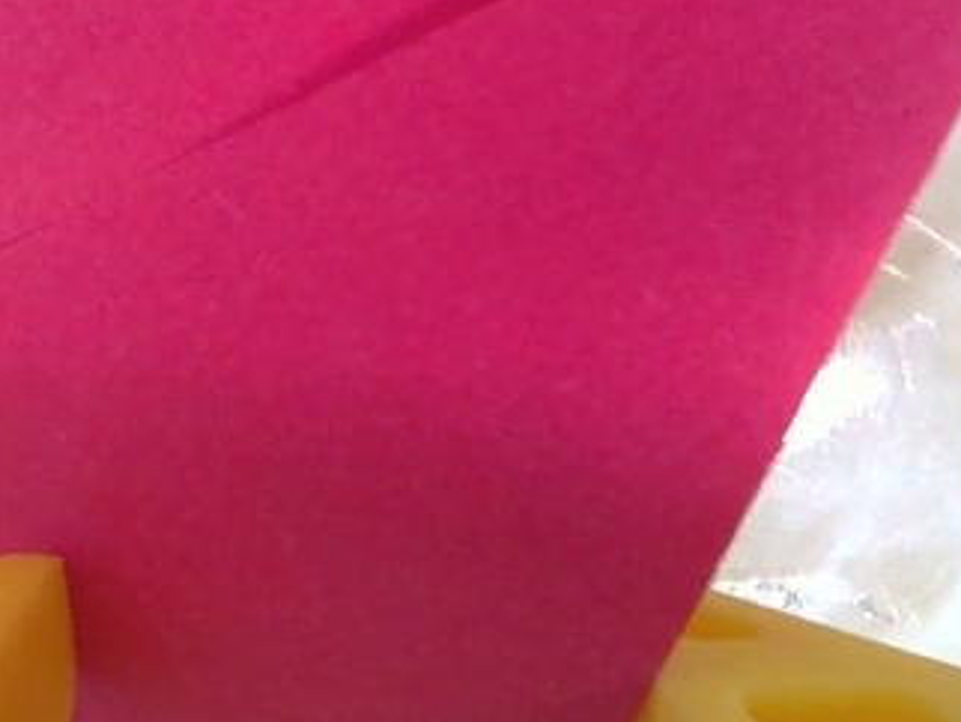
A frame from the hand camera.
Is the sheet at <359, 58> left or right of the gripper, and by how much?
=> The off-center distance of the sheet at <359, 58> from the gripper centerline is 0.2cm to the right.
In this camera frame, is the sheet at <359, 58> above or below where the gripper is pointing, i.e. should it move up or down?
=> From the wrist cam's viewpoint, getting the tool on the sheet at <359, 58> means going up.
